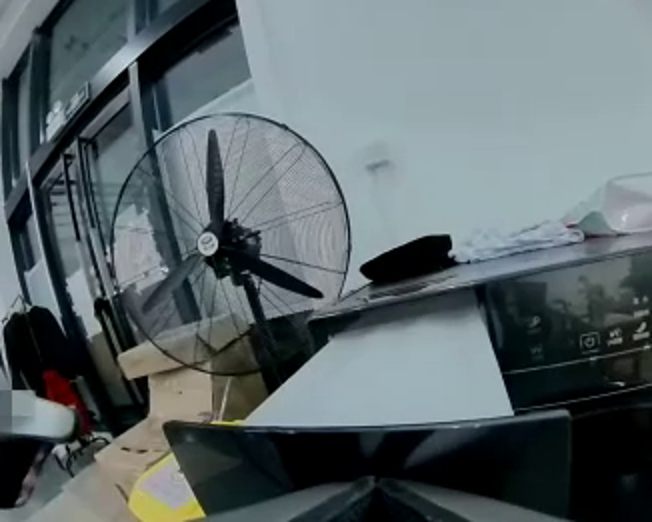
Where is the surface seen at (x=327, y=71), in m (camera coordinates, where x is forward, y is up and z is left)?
(1.124, 0.727, 0.013)

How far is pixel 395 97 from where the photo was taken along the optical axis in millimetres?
1034

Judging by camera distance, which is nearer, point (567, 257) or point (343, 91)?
point (567, 257)

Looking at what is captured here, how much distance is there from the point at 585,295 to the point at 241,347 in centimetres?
142.3

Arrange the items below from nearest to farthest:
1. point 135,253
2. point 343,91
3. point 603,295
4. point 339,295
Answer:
point 603,295
point 339,295
point 343,91
point 135,253

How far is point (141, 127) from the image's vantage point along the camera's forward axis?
73.59 inches

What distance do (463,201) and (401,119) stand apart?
358 millimetres

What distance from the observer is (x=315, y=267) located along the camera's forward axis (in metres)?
0.901

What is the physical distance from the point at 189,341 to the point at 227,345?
0.182 metres

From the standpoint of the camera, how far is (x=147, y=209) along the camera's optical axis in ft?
6.421

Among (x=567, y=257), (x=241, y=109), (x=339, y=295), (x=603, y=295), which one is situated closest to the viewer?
(x=603, y=295)

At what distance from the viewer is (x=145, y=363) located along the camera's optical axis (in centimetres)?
130.4

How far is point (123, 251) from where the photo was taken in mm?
2066

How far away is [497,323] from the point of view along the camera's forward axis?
0.249 metres

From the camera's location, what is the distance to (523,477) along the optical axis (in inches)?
2.97

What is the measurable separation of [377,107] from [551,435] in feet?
3.819

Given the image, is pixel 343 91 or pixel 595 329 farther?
pixel 343 91

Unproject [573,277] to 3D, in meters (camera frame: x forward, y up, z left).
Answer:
(0.219, -0.003, -0.219)

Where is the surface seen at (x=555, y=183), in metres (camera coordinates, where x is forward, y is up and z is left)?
(0.831, 0.293, -0.720)

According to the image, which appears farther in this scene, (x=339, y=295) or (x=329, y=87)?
(x=329, y=87)

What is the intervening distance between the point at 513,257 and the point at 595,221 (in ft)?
0.451

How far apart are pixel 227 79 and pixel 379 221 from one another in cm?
142.2

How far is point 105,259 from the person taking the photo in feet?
7.041
